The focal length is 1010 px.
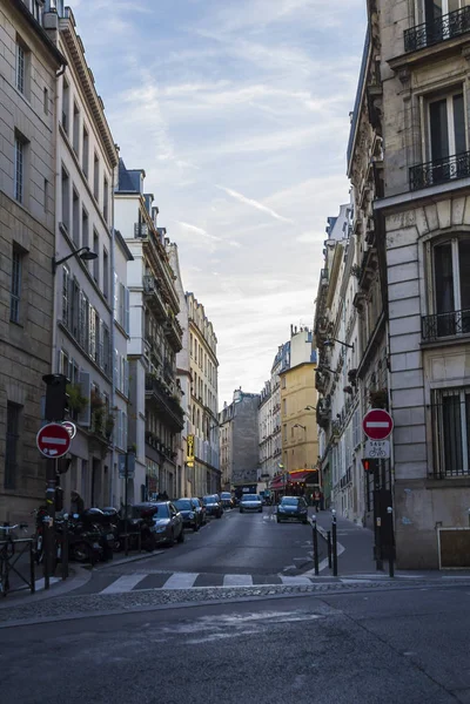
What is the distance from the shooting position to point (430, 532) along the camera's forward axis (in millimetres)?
19859

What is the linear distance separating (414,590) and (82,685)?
769 cm

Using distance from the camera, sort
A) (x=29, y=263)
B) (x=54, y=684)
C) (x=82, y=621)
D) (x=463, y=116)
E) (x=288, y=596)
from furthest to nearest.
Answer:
(x=29, y=263)
(x=463, y=116)
(x=288, y=596)
(x=82, y=621)
(x=54, y=684)

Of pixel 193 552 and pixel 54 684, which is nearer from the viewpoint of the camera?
pixel 54 684

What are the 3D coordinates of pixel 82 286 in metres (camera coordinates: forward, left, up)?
(34.28, 5.18, 2.22)

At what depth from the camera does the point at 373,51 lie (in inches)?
1141

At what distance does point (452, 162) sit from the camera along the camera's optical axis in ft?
69.8

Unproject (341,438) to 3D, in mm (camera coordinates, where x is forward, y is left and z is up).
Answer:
(61250, -6462, -5248)

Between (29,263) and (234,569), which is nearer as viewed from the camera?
(234,569)

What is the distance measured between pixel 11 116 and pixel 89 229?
11.6m

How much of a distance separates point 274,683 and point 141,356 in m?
46.2

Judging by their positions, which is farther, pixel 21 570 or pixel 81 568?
pixel 81 568

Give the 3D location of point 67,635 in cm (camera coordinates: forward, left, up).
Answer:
(990, 164, -279)

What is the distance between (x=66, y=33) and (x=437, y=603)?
80.9ft

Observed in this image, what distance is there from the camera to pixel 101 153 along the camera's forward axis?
1593 inches

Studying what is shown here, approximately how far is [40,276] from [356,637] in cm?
1987

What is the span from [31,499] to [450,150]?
43.7 feet

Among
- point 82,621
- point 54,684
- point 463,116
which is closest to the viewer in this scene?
point 54,684

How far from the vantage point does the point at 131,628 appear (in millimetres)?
10250

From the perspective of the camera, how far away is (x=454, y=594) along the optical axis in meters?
12.8

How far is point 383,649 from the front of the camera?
8125mm

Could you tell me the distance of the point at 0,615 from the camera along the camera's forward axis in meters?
12.4

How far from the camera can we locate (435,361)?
2058 centimetres
